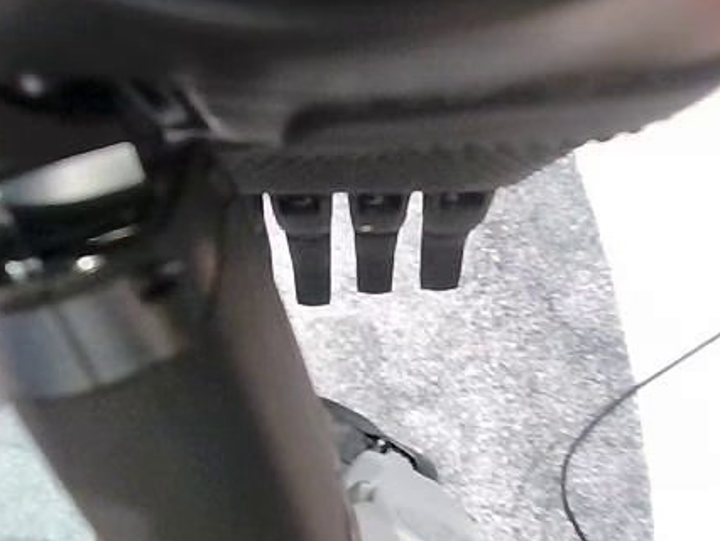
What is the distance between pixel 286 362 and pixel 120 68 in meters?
0.038

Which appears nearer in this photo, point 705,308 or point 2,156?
point 2,156

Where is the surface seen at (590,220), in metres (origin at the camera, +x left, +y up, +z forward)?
(-0.266, 0.055, 0.622)

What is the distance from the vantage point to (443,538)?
25.6 cm

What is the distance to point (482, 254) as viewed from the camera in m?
0.607

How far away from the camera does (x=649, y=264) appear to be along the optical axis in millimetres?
605

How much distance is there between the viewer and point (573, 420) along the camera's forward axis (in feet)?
1.782

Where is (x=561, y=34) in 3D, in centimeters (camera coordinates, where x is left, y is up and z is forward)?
(-1.9, 2.2, 5.3)

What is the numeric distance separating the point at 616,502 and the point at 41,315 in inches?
23.70

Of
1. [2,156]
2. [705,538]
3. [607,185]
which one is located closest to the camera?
[2,156]

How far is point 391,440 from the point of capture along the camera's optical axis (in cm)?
52.6

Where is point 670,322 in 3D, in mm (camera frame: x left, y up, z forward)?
(-340, -59, 582)

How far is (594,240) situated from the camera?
61.3 centimetres

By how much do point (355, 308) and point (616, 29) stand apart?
536 millimetres

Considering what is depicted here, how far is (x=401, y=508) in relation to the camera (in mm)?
257

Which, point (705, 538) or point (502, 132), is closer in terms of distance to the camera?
point (502, 132)

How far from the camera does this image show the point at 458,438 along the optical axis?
536 mm

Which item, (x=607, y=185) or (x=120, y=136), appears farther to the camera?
(x=607, y=185)

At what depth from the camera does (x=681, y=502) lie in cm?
52.1

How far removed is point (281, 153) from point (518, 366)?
0.542m

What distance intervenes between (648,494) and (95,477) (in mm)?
606

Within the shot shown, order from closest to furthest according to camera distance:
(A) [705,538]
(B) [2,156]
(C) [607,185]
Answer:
1. (B) [2,156]
2. (A) [705,538]
3. (C) [607,185]

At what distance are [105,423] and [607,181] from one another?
678 millimetres
